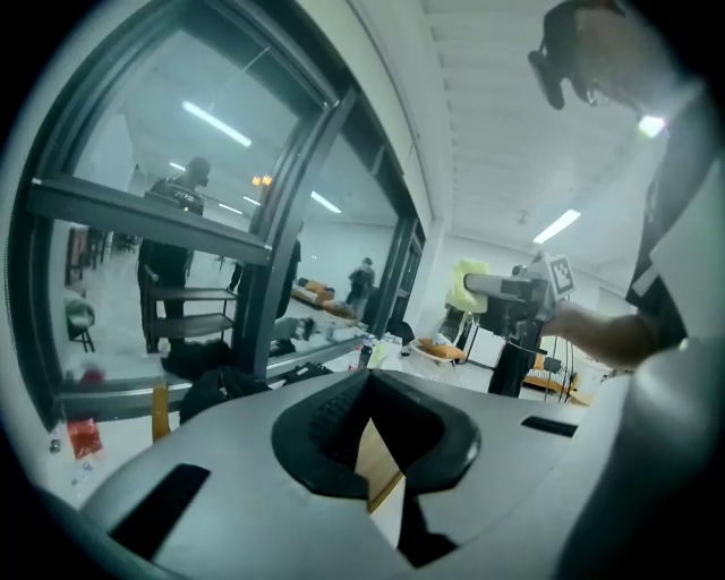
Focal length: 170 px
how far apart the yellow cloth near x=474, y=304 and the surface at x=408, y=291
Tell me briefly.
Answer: Just about 2.69 meters.
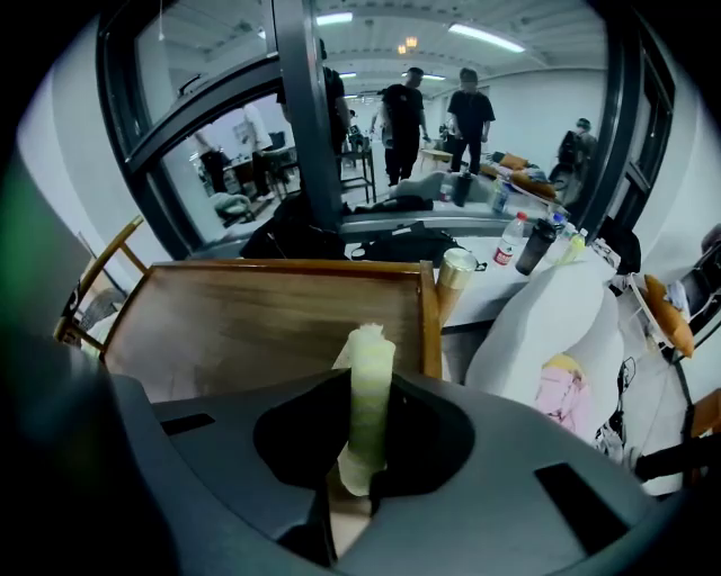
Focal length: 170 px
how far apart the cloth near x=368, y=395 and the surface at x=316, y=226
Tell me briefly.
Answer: Just about 0.60 meters.
